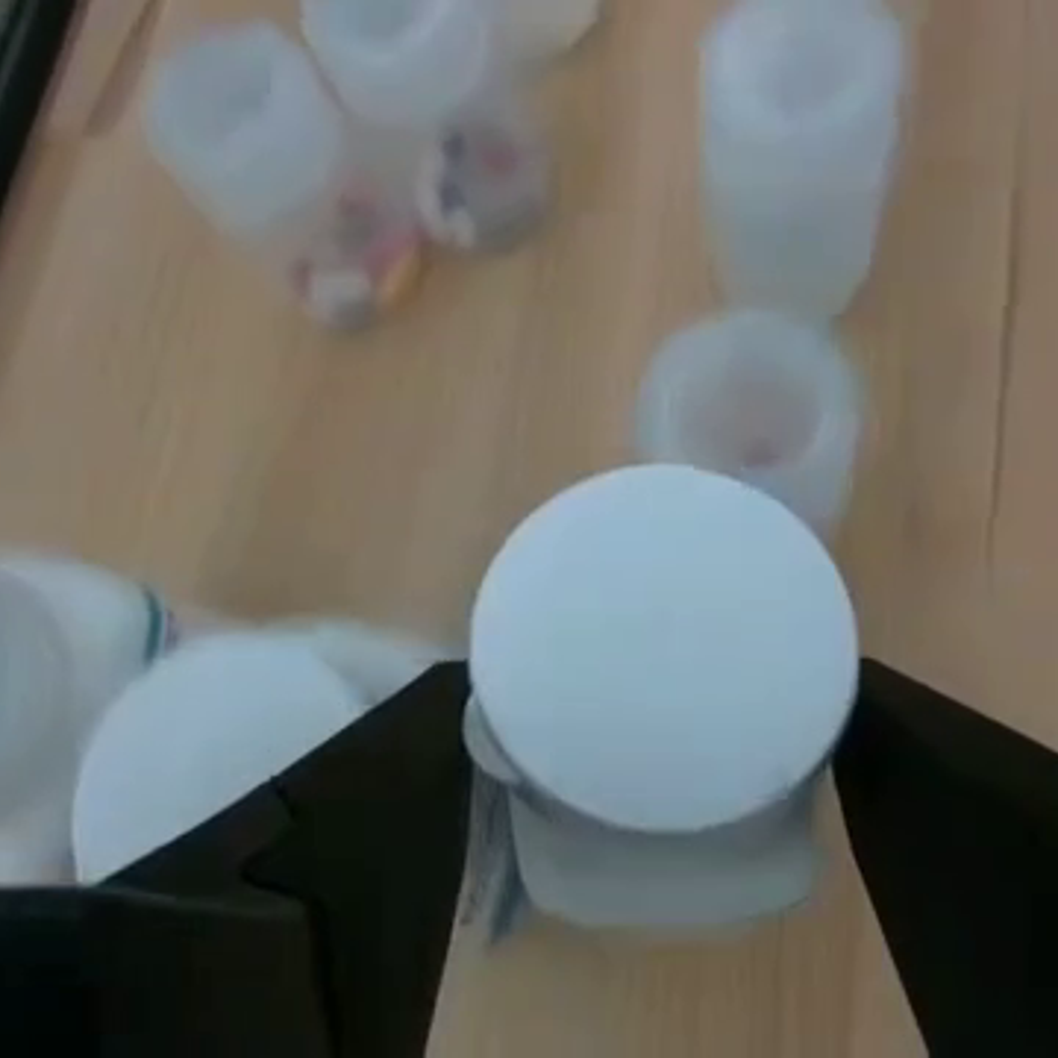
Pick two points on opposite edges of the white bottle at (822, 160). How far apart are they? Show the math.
True size ≈ 3.2 cm
Endpoints: (703, 160), (891, 160)
Apparent size = 891 − 703 = 188 px
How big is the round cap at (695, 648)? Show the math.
True size ≈ 4.0 cm
Endpoints: (471, 648), (856, 648)
Apparent size = 856 − 471 = 385 px
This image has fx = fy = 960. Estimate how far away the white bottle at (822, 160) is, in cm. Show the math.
Distance = focal length × true size / apparent size = 960 × 3.2 / 188 = 16.3 cm
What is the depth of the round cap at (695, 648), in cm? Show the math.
Distance = focal length × true size / apparent size = 960 × 4.0 / 385 = 10.0 cm
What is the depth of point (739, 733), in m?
0.10
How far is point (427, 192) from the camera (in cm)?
21.2
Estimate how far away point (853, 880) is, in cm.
30.2
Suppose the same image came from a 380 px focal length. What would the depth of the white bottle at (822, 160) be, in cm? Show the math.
Distance = focal length × true size / apparent size = 380 × 3.2 / 188 = 6.5 cm
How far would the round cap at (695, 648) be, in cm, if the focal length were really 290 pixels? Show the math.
Distance = focal length × true size / apparent size = 290 × 4.0 / 385 = 3.0 cm
